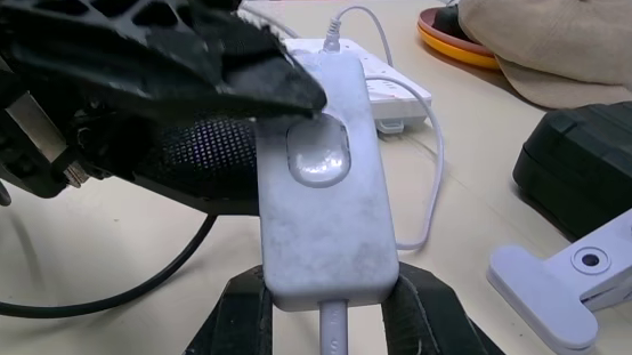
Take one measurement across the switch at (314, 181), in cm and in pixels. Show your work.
Actual span ≈ 2.6 cm
Edges: (258, 186), (384, 175)
Span in the image = sqrt((384 - 258)^2 + (186 - 175)^2) = 126 px
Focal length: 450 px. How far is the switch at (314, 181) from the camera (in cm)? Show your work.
Distance from the camera = focal length * actual span / span in the image = 450 * 2.6 / 126 = 9.3 cm
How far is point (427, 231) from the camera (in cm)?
30.3
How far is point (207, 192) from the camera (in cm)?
12.8
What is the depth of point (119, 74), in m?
0.082
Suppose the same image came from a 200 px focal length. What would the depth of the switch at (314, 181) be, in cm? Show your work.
Distance from the camera = focal length * actual span / span in the image = 200 * 2.6 / 126 = 4.1 cm
